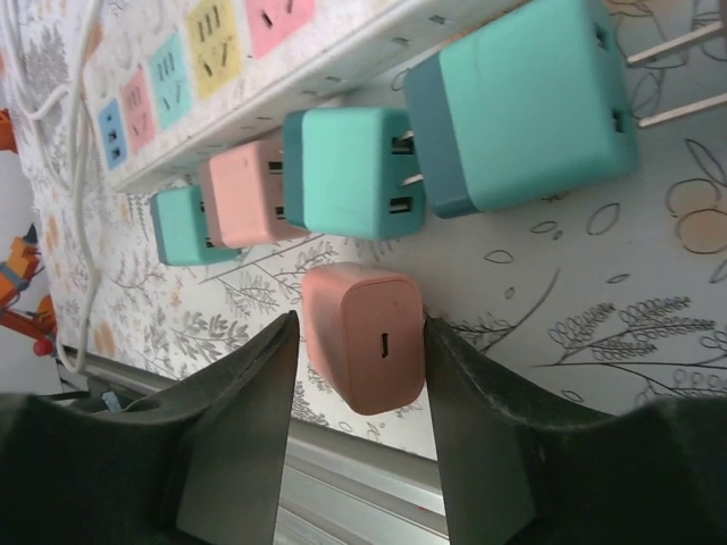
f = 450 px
How much is the distance from the salmon plug at x=369, y=342 to the spot at pixel x=347, y=506 in centimetres? Digits only. 12.6
How much is the distance from the spot at pixel x=372, y=421 to the power strip at x=342, y=47 in centimetres? Digits only. 14.2
How much is the distance from the spot at pixel x=160, y=282 to the spot at pixel x=205, y=474 in centimetres? Digits only. 29.0
How much is the distance from the spot at pixel x=276, y=208 to the spot at pixel x=135, y=346 in centimetres? Digits only. 28.6
Where along the depth axis is the spot at pixel x=347, y=506, counting from the camera in centimetres? Digits only. 21.4
What's the camera depth reading for the salmon plug at x=369, y=342 in centimetres? Digits only. 13.0
